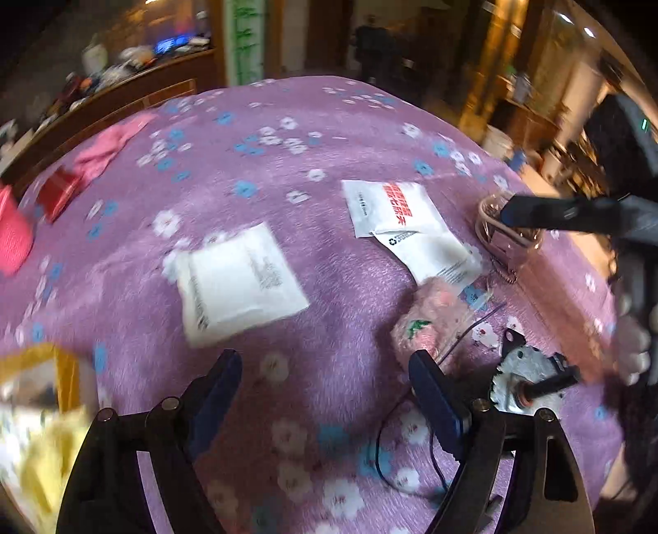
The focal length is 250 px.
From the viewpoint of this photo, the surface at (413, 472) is one hundred four millimetres away.
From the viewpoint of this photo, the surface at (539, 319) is one hundred sixty-three millimetres away.
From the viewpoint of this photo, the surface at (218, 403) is eighty-one millimetres away.
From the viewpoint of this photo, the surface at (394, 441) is one hundred fourteen millimetres away.
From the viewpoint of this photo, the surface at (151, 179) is two hundred sixteen millimetres away.
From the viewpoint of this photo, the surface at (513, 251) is one hundred seventy-seven millimetres away.
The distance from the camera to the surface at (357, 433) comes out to one hundred sixteen millimetres.
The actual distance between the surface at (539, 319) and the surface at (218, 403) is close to two hundred forty-six millimetres.
